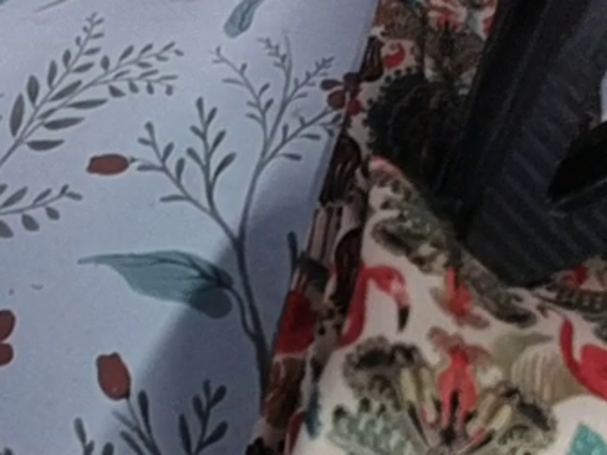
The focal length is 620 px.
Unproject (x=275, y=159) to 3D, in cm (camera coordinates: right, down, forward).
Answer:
(-0.6, -1.6, 14.1)

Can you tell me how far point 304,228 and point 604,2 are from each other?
0.08 meters

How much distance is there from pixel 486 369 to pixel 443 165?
0.253ft

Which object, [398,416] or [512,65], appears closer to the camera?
[398,416]

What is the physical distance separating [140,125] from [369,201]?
7.6 cm

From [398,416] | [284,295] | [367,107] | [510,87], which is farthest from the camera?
[367,107]

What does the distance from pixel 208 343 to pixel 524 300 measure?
6.1 cm

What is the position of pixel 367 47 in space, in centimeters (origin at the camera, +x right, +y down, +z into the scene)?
(1.7, -4.9, 16.1)

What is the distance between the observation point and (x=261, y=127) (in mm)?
145

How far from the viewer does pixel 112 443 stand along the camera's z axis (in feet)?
0.34

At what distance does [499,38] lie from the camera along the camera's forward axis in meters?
0.10

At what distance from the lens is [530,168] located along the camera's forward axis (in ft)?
0.31

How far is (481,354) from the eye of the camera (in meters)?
0.07

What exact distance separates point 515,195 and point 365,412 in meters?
0.05

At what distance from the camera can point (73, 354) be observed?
0.365ft

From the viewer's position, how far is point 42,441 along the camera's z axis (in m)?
0.10

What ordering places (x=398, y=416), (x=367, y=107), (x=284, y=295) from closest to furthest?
(x=398, y=416), (x=284, y=295), (x=367, y=107)

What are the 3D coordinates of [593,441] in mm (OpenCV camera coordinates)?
(34, 25, 63)

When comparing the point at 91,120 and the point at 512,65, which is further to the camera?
the point at 91,120

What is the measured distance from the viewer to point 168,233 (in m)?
0.13

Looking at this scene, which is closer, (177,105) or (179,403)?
(179,403)

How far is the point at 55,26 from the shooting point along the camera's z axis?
6.14 inches

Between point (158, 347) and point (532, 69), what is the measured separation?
3.28 inches
